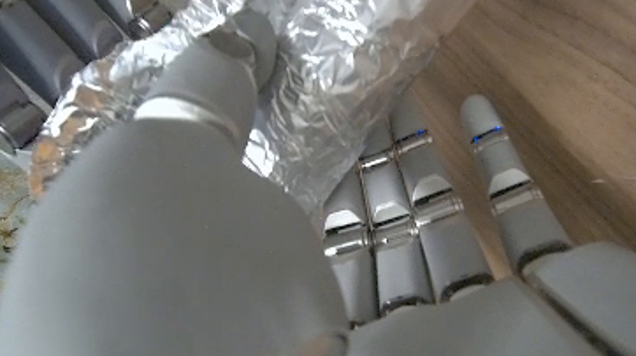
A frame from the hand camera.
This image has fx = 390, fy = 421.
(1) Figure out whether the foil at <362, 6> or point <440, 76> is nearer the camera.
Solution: foil at <362, 6>
